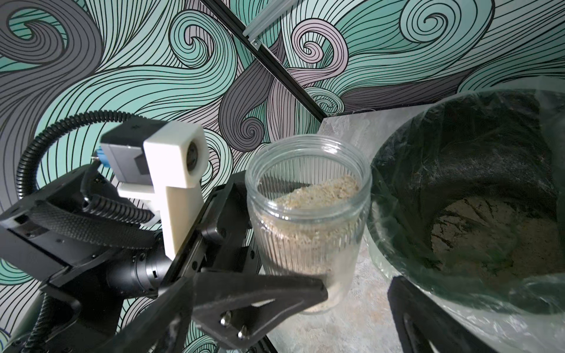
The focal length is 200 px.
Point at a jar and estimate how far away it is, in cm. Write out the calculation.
Location: (309, 240)
Edge pixels: (250, 217), (363, 229)
Size in the image = sqrt((363 - 250)**2 + (229 - 217)**2) = 114 px
True size ~ 6.8 cm
Distance from the camera = focal length * true size / size in the image = 200 * 6.8 / 114 = 11.9 cm
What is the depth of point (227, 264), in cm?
16.4
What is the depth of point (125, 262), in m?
0.170
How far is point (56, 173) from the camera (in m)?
0.441
